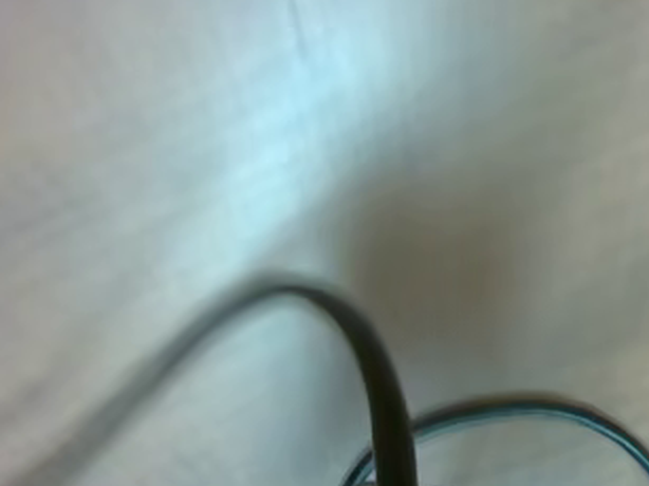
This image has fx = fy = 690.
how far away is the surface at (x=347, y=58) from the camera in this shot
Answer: About 208 millimeters
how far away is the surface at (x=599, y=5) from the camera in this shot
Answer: About 198 millimeters
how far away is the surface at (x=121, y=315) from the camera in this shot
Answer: About 226 millimeters
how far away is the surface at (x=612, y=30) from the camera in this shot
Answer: About 198 millimeters
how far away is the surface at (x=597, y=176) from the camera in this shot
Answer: About 204 millimeters
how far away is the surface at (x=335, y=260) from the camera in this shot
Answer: About 216 millimeters
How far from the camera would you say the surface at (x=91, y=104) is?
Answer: About 218 millimeters
